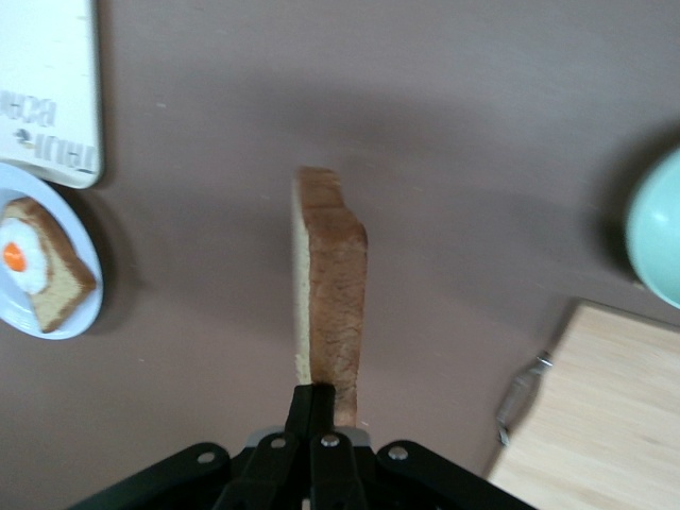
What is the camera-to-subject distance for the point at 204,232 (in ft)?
1.426

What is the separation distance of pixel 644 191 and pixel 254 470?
30.6cm

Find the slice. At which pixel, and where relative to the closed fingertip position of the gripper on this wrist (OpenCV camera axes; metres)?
(330,287), offset (0.007, -0.049, -0.026)

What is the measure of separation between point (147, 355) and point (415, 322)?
34.8 centimetres

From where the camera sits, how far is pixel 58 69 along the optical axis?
1.347 feet

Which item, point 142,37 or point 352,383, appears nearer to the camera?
point 352,383

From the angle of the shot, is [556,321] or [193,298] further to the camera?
[193,298]

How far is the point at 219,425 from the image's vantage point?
0.532 meters

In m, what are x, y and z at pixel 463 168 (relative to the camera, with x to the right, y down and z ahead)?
(0.102, -0.074, 0.344)

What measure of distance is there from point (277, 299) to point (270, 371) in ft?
0.319

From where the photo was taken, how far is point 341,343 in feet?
0.482

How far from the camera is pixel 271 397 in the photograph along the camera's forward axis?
1.610 ft

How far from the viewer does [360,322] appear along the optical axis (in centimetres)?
14.5

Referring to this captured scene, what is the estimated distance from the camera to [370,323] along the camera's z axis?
0.420 meters

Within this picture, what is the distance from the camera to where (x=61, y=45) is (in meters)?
0.401

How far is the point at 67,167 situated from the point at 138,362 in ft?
0.833

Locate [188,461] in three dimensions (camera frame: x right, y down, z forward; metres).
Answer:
(-0.040, 0.053, 0.106)

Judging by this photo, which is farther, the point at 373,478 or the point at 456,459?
the point at 456,459
